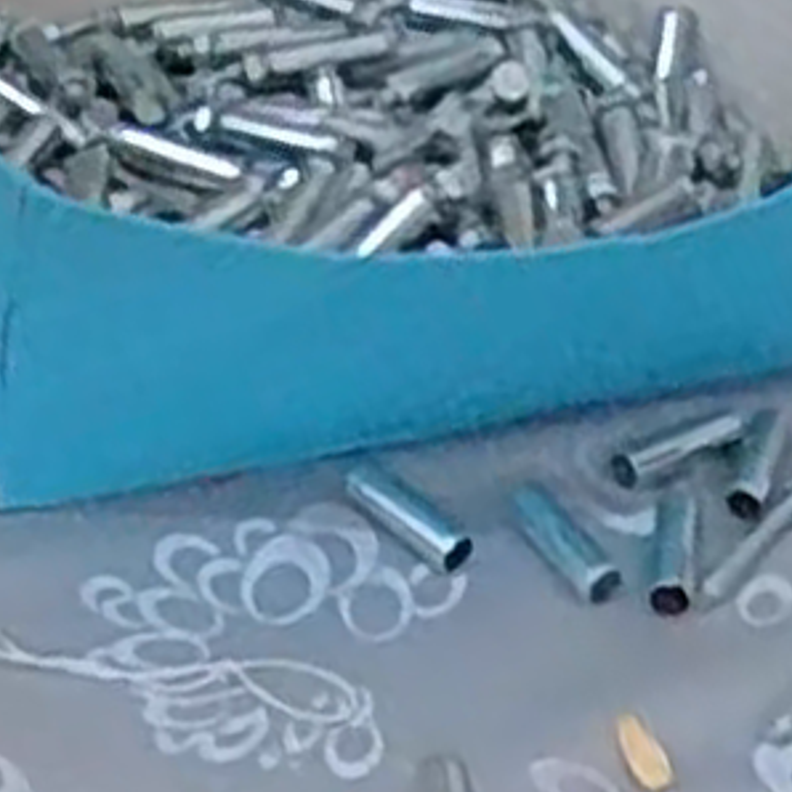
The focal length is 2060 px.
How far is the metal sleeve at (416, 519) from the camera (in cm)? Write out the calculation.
Edges: (348, 470), (465, 565)
True size ≈ 3.9 cm
Size in the image = √((465 − 348)² + (565 − 470)²) = 151 px
Depth = focal length × true size / size in the image = 2060 × 3.9 / 151 = 53.2 cm
